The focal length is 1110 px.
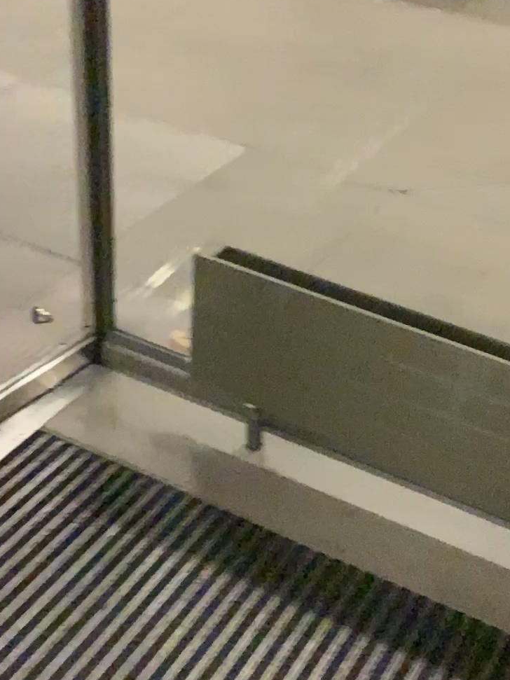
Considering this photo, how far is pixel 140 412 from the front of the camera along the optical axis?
88.2 inches

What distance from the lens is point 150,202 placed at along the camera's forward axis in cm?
301

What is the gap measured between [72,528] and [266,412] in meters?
0.43

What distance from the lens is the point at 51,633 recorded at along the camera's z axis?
1772 millimetres

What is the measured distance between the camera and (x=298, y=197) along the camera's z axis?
10.1 feet

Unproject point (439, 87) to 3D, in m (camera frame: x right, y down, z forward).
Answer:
(0.64, -0.88, 3.84)

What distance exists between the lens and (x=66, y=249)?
2.79 meters

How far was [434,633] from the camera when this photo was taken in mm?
1811

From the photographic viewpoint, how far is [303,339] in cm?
195

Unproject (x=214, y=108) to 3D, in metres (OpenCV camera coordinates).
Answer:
(-0.13, -0.74, 3.55)

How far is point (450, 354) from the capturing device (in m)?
1.82

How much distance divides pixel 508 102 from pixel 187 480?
2214 millimetres

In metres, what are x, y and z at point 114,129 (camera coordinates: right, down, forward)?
(-0.42, -0.63, 3.36)

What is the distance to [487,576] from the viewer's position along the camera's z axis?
1911mm
